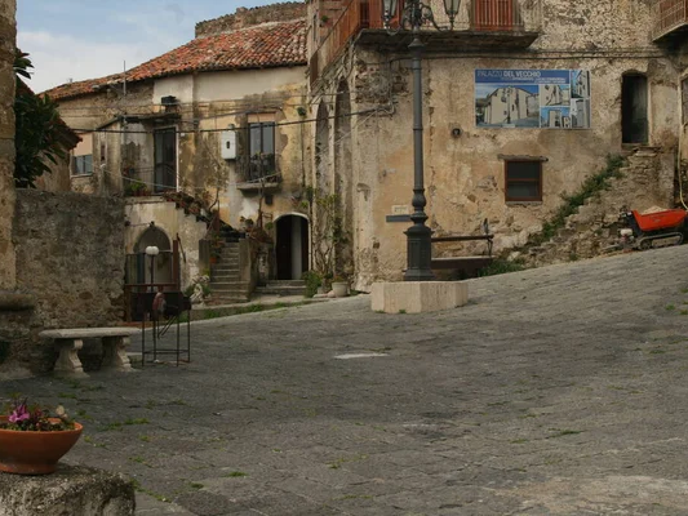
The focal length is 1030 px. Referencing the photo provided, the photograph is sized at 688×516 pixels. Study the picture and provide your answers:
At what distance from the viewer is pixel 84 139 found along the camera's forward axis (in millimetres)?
36455

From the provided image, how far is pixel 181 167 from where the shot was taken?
33484 mm

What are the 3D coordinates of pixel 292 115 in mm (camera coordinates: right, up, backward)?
(-1606, 4436, -32135)

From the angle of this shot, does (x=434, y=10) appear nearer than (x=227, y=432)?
No

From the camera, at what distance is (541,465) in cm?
632

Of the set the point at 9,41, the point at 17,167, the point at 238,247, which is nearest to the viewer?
the point at 9,41

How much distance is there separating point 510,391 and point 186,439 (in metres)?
3.45

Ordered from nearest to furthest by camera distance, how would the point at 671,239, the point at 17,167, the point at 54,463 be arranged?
1. the point at 54,463
2. the point at 17,167
3. the point at 671,239

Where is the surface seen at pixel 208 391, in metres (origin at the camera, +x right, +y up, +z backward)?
(-1.26, -1.24, -9.61)

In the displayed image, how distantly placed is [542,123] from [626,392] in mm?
17311

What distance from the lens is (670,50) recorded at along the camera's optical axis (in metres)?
25.7

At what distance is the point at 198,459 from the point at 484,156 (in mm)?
19525

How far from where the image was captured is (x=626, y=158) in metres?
25.5

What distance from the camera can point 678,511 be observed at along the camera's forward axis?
5.10 meters

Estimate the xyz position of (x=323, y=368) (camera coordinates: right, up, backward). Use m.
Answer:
(-0.23, -1.21, -11.37)

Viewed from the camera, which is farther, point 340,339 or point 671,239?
point 671,239

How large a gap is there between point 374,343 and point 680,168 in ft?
46.7

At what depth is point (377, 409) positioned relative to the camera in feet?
28.3

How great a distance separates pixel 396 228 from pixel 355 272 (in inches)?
68.8

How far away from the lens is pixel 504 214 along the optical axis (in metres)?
25.2

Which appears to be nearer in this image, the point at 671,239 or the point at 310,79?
the point at 671,239

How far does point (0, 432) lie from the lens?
389 centimetres

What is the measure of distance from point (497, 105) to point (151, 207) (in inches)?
478
